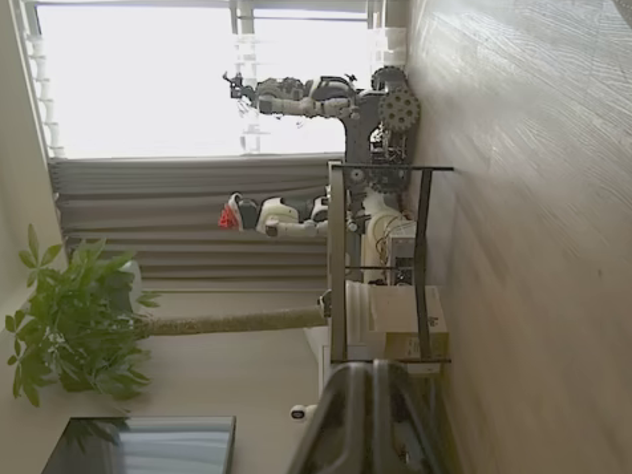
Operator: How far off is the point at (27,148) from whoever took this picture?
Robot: 14 feet
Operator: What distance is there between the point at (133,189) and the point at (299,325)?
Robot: 5 feet
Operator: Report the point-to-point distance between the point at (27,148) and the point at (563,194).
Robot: 12 feet
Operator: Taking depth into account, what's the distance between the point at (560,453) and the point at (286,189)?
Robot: 9 feet
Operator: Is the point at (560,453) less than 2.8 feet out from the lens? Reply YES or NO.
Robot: NO
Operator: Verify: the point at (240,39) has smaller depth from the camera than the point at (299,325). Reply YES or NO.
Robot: NO
